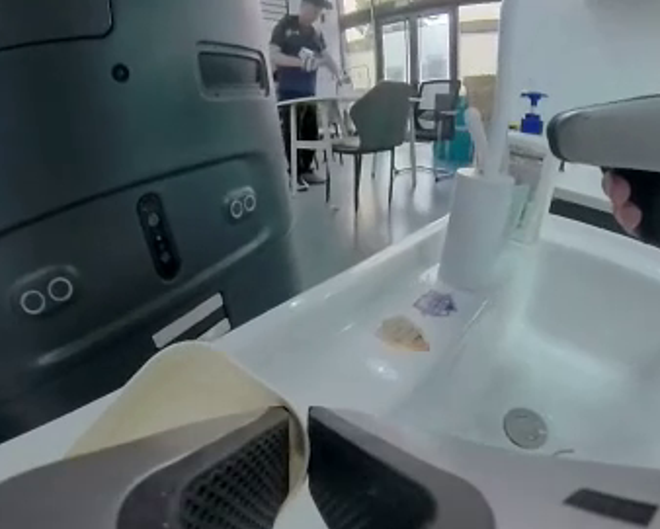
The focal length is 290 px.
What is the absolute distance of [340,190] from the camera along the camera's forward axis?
91.52 inches

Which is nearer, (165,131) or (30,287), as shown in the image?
(30,287)

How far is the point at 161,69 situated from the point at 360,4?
20.156 feet

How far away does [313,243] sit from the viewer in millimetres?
1700

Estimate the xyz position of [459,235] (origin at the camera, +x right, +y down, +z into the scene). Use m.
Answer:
(0.130, -0.029, 0.285)

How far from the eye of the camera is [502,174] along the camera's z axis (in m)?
0.27

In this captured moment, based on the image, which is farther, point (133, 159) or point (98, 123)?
point (133, 159)

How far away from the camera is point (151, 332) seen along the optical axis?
27.0 cm

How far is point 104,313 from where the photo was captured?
224 mm

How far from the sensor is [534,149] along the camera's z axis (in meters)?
0.34

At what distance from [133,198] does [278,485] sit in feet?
0.83

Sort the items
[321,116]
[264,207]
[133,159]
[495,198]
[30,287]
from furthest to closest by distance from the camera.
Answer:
[321,116] → [264,207] → [495,198] → [133,159] → [30,287]

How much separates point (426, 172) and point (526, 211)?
2789 millimetres

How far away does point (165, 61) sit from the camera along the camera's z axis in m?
0.22

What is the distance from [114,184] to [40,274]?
99 millimetres

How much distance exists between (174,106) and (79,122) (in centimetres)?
9.3

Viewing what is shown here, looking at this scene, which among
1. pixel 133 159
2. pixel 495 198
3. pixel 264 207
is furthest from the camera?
pixel 264 207

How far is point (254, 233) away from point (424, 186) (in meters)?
2.46

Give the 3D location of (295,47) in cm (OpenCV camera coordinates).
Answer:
(-22.7, -168.9, 196.8)

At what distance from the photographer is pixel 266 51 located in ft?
1.16

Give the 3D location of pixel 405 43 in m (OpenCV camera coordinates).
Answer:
(1.397, -3.814, 4.397)

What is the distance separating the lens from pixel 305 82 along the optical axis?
205.3 centimetres
